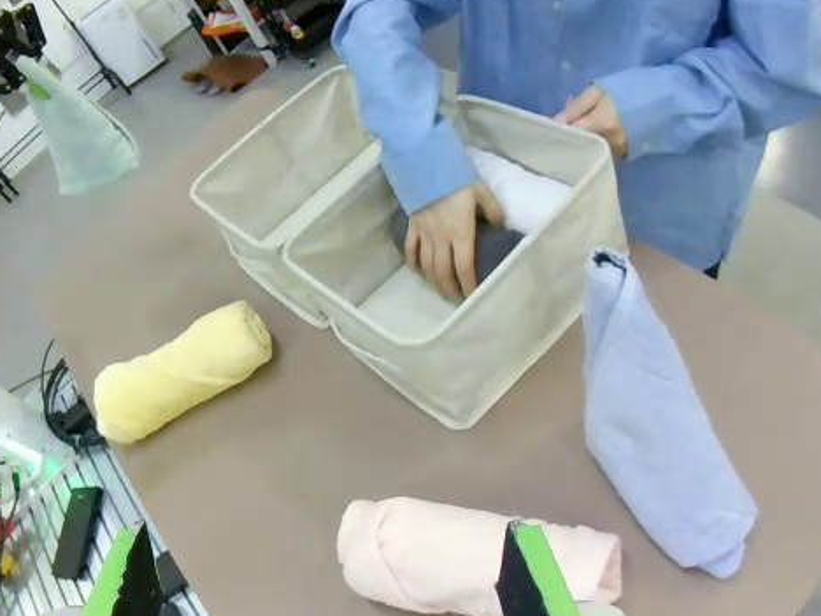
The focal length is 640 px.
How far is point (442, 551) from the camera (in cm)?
46.2
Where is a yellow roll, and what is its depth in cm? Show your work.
Position in the image: (144, 392)
Edges: (96, 417), (266, 328)
Size in pixels = √((266 - 96)² + (417 - 328)²) = 192 px
Real size ≈ 22.8 cm
Depth = focal length × real size / size in pixels = 640 × 22.8 / 192 = 76.0 cm
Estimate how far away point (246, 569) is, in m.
0.61
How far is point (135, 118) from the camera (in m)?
3.57
